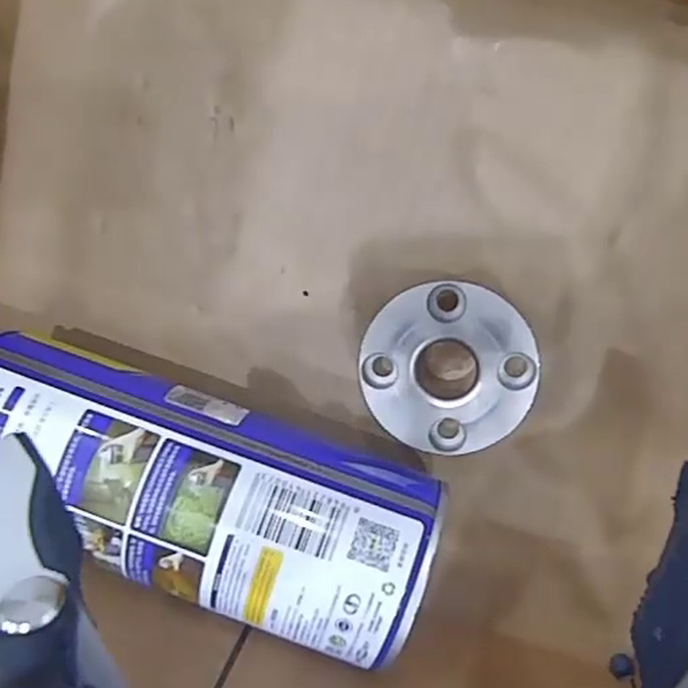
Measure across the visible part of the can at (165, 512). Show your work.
Physical size ≈ 6.1 cm
Opposite edges: (139, 583), (209, 395)
Size in pixels = √((209 - 139)² + (583 - 395)²) = 201 px
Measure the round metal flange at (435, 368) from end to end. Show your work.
Physical size ≈ 5.7 cm
Opposite edges: (358, 368), (539, 368)
Size in pixels = 539 - 358 = 181 px
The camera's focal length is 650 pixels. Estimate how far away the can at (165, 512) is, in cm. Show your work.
Depth = focal length · physical size / size in pixels = 650 · 6.1 / 201 = 19.7 cm
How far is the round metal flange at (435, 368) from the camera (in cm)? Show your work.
Depth = focal length · physical size / size in pixels = 650 · 5.7 / 181 = 20.5 cm
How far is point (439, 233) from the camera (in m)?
0.211
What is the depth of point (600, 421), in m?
0.223
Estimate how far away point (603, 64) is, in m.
0.188
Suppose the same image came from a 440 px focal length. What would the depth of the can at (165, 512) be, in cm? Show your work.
Depth = focal length · physical size / size in pixels = 440 · 6.1 / 201 = 13.4 cm
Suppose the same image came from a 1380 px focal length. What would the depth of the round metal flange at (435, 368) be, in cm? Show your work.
Depth = focal length · physical size / size in pixels = 1380 · 5.7 / 181 = 43.5 cm
